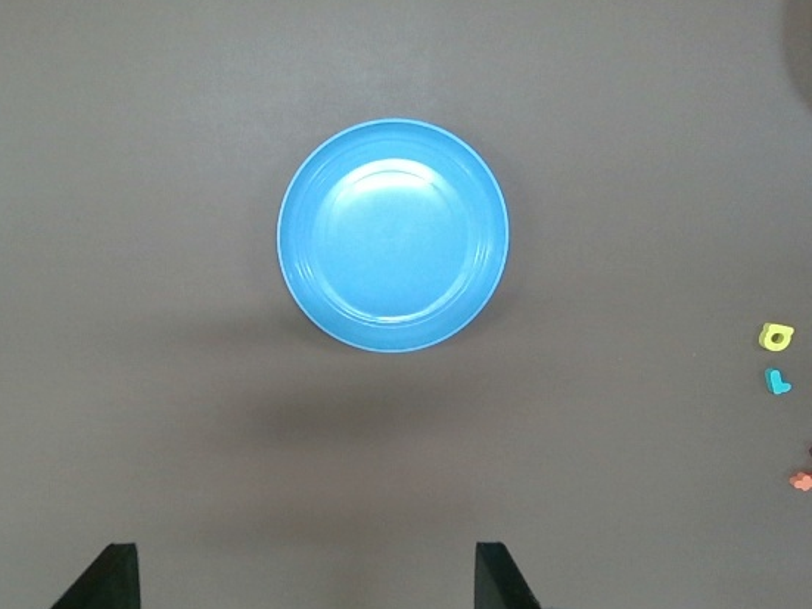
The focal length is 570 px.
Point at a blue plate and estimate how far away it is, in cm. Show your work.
Pixel: (394, 216)
Endpoints: (392, 120), (392, 351)
Span in the image = 351 - 120 = 231 px
Real span ≈ 19.7 cm
Depth = focal length * real span / span in the image = 570 * 19.7 / 231 = 48.6 cm
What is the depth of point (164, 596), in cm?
59.9
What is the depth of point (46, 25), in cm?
46.9
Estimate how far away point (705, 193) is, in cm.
50.2
